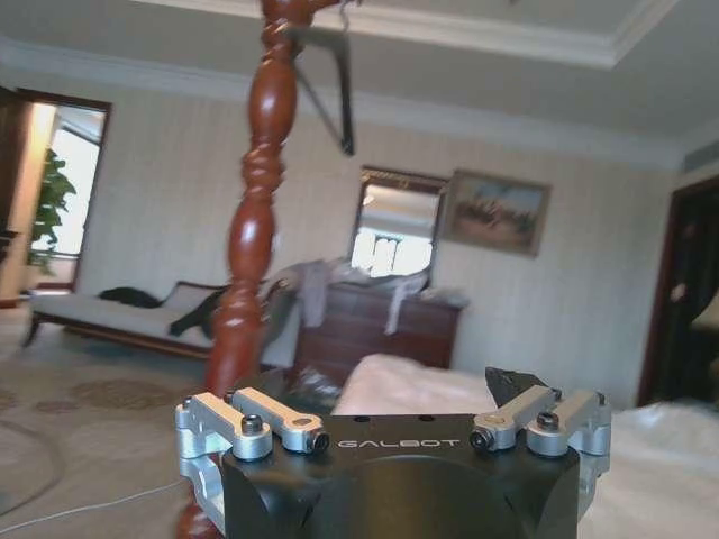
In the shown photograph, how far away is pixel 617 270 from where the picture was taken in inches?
141.77

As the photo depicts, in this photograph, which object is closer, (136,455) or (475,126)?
(136,455)

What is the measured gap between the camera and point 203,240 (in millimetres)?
3856

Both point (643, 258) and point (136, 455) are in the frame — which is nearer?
point (136, 455)

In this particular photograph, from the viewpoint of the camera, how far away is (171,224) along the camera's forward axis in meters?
3.882

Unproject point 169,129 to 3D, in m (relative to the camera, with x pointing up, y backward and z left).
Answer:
(1.297, -3.914, 1.714)

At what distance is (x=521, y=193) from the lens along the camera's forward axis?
3.674 meters

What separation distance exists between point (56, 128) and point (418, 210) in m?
3.563

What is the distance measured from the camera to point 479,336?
3664 millimetres

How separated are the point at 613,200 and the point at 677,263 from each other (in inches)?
26.90

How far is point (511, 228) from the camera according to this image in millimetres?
3671

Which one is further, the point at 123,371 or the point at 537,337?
the point at 537,337

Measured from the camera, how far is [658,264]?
3559 mm

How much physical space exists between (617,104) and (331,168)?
2207 mm

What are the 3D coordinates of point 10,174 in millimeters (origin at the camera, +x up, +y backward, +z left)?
(918, -3988, 3194)

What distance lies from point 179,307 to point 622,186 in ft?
12.516

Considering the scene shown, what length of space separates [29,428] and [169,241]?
215.8 cm

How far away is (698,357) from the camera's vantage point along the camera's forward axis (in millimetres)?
3262

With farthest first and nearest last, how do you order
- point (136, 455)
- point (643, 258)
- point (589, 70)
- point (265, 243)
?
point (643, 258), point (589, 70), point (136, 455), point (265, 243)

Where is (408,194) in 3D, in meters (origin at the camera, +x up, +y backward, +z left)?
(0.674, -3.703, -0.389)

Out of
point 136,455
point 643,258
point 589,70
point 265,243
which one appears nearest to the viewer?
point 265,243

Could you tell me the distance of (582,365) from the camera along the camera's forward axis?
11.784 feet

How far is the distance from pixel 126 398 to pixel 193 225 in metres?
1.754
